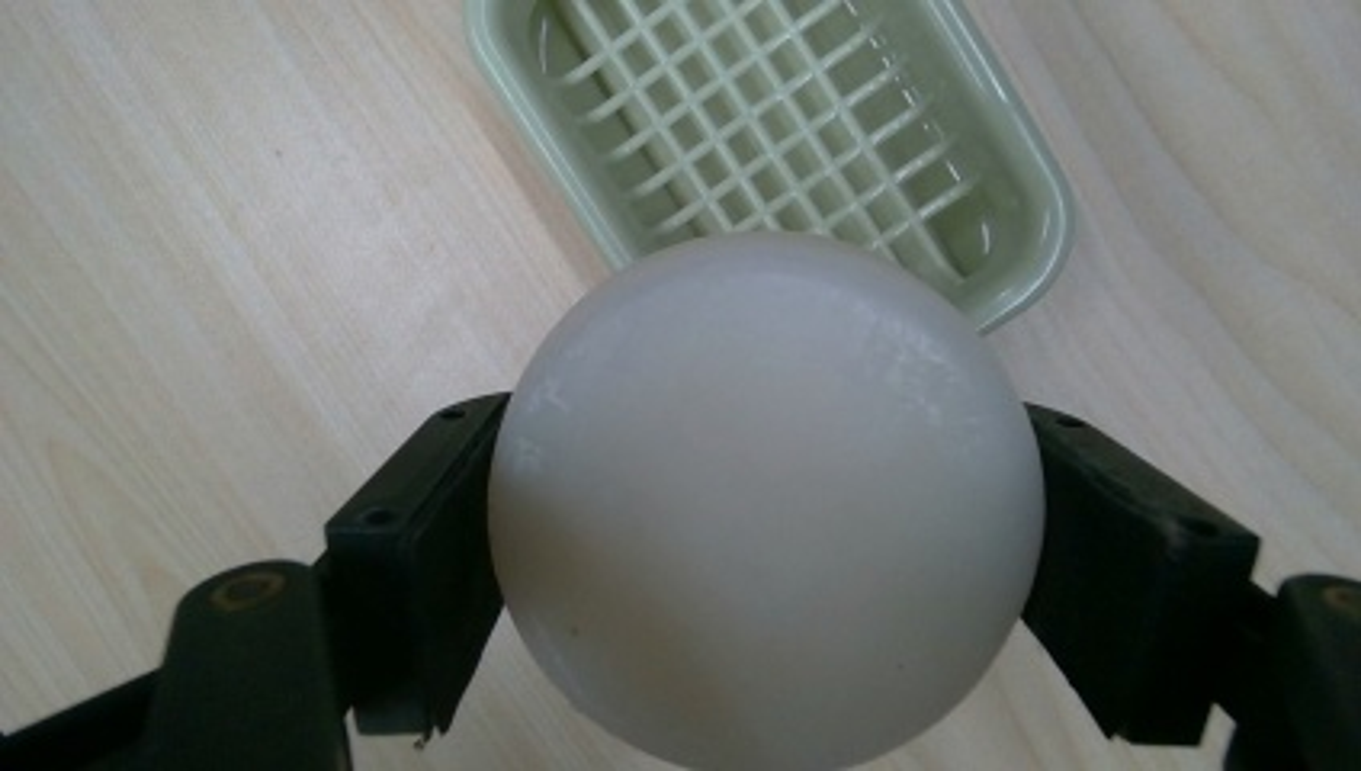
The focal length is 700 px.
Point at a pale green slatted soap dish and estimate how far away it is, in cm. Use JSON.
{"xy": [723, 117], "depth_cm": 15.4}
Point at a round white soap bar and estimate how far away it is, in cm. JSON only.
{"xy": [768, 489], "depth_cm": 7.5}
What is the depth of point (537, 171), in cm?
17.5
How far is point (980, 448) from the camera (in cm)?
7.6
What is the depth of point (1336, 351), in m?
0.166
